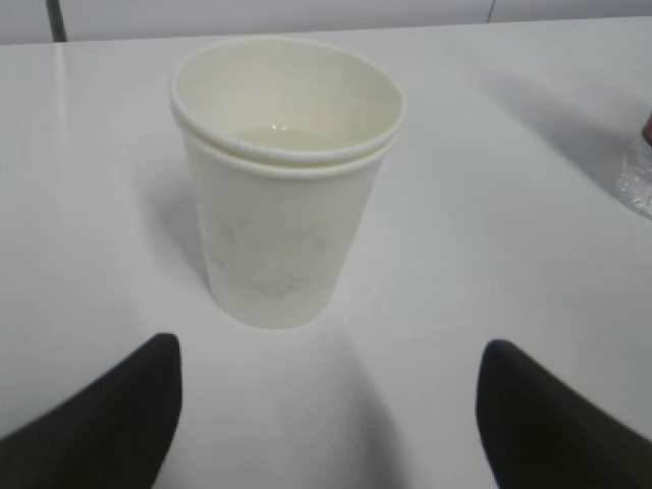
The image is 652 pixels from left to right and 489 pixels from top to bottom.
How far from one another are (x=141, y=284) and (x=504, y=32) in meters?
0.429

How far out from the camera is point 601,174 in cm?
30.3

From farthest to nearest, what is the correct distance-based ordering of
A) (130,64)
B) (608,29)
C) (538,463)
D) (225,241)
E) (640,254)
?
1. (608,29)
2. (130,64)
3. (640,254)
4. (225,241)
5. (538,463)

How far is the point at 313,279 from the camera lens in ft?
0.558

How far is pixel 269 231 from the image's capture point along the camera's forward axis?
14.6 cm

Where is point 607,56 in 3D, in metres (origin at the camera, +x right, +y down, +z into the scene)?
(0.261, -0.159, 0.469)

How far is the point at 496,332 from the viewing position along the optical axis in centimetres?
19.8

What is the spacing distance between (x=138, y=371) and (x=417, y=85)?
31.8cm

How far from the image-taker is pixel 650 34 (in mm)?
543

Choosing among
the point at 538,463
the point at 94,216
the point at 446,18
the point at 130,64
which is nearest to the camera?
the point at 538,463

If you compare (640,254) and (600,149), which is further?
(600,149)

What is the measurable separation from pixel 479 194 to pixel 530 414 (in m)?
0.193

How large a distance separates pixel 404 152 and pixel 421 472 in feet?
0.602

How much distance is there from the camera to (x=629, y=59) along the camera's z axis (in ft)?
1.541

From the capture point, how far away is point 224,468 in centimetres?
14.5

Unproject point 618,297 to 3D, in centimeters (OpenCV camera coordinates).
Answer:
(12.9, 3.1, 22.3)

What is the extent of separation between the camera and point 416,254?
0.226 m

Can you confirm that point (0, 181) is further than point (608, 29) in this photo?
No

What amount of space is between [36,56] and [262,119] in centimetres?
20.9

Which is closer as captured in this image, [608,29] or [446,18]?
[446,18]

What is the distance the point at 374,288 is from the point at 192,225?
0.084 m

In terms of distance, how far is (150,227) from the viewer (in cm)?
21.5

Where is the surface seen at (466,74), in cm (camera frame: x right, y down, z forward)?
(10.9, -11.9, 39.1)
